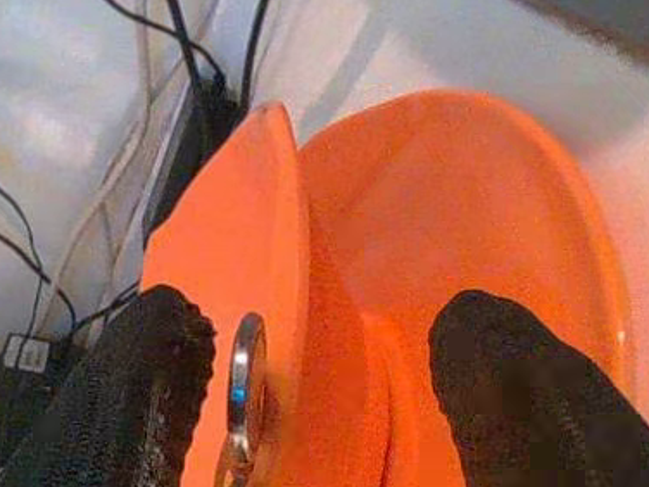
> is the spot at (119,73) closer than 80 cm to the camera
Yep.
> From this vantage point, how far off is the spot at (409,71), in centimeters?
26.9 cm.
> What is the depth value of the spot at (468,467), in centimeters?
9.2 cm.
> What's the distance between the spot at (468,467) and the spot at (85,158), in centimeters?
51.7 cm.
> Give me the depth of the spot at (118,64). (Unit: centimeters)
51.8 cm.
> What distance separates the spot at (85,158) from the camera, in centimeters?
55.2 cm.
